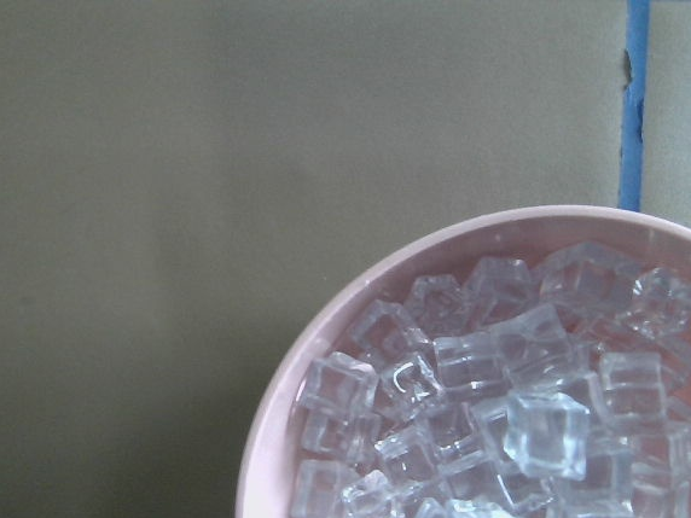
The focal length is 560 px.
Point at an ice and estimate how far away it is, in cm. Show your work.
Location: (546, 434)
Edge pixels: (544, 475), (548, 392)
Apparent size = √((548 − 544)² + (475 − 392)²) = 83 px
Real size ≈ 2.8 cm
Distance = focal length × real size ÷ apparent size = 560 × 2.8 ÷ 83 = 18.9 cm
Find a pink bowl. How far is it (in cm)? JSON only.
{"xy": [530, 232], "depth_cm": 19.1}
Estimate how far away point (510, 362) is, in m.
0.21
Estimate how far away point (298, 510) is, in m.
0.23
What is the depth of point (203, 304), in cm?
27.6
